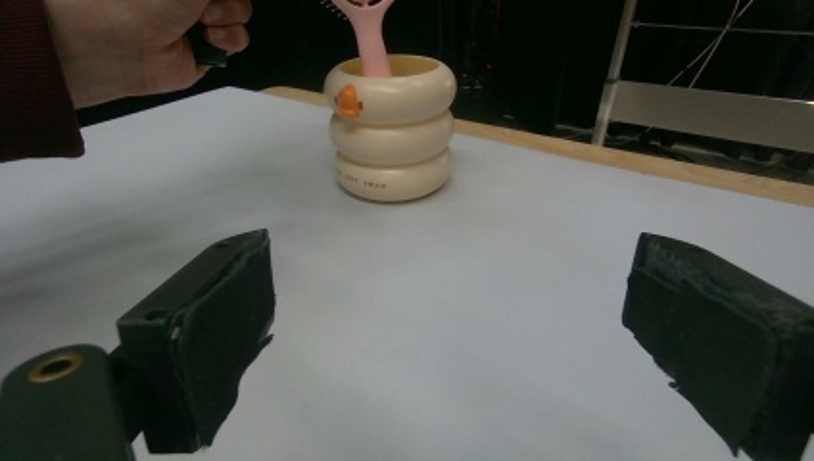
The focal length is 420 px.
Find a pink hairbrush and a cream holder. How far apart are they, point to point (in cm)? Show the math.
Pink hairbrush: at (369, 43), depth ≈ 30.4 cm
Cream holder: at (390, 120), depth ≈ 29.9 cm
Offset across the image ≈ 6.0 cm
Depth offset = 30.4 − 29.9 = 0.5 cm
Straight-line distance = √(offset across the image² + depth offset²) = √(6.0² + 0.5²) = 6.0 cm
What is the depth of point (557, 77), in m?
1.616
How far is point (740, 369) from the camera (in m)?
0.065
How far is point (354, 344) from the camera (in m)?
0.221
